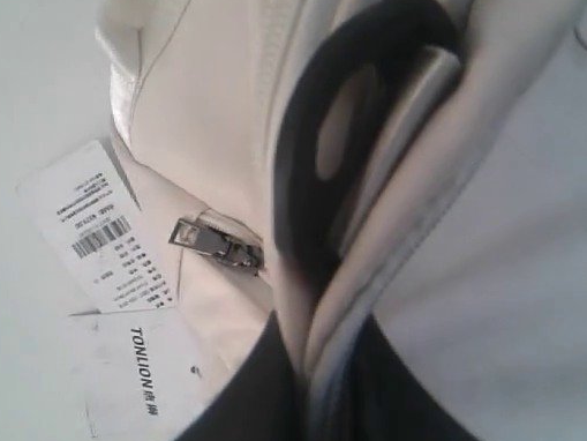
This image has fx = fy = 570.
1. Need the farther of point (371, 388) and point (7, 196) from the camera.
point (7, 196)
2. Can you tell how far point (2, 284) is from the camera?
29 centimetres
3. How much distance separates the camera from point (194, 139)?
27 centimetres
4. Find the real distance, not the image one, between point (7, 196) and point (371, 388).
26 centimetres
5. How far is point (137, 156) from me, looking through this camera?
28 centimetres
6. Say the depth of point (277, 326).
11 centimetres
